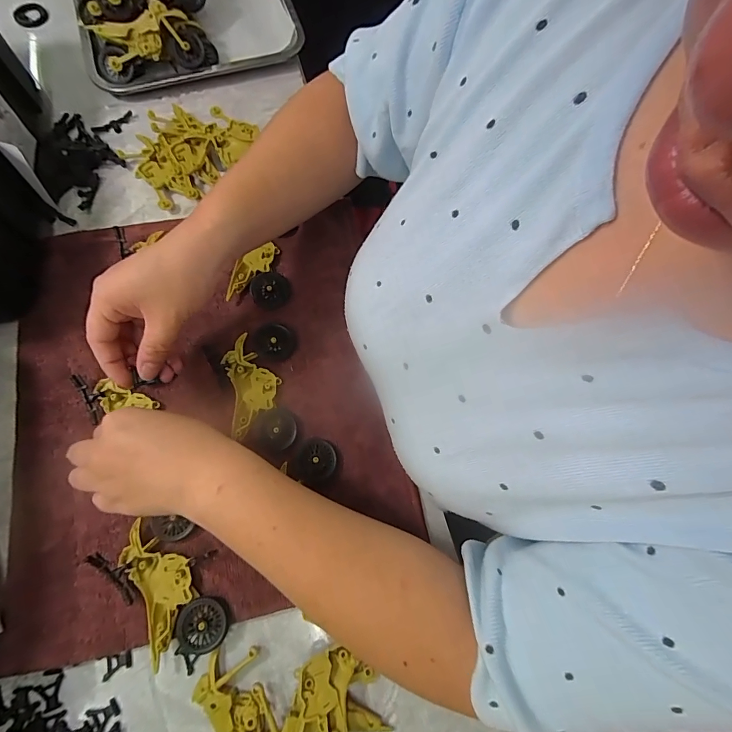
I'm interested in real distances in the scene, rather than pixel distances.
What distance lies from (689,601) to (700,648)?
17 millimetres

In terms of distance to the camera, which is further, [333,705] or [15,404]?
[15,404]

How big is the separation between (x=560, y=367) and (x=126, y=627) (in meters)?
0.365

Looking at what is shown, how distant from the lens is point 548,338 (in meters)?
0.187

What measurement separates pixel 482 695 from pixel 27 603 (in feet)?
1.115

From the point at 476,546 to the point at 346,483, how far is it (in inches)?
4.56

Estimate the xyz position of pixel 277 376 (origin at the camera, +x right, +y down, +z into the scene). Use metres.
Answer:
(-0.083, 0.010, 0.358)

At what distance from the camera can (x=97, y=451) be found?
262mm

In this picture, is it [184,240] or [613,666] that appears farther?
[184,240]

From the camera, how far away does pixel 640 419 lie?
163 mm

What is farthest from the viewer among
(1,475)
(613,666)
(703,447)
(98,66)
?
(98,66)

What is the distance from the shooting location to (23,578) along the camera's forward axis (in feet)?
0.999

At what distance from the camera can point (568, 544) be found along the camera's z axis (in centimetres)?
21.2

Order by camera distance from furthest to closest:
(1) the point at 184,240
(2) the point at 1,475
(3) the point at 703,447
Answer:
(2) the point at 1,475 > (1) the point at 184,240 > (3) the point at 703,447

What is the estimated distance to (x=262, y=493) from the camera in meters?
0.241

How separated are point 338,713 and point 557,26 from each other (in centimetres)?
43.7

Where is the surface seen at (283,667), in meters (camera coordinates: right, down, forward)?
(-0.066, 0.240, 0.302)

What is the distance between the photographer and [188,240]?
0.267 metres

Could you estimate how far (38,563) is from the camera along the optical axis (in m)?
0.308

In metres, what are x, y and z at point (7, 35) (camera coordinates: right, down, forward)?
(-0.457, -0.421, 0.485)

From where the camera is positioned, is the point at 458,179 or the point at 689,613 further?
the point at 458,179

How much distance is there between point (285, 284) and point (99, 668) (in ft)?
1.169

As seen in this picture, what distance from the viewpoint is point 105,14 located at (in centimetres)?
44.5
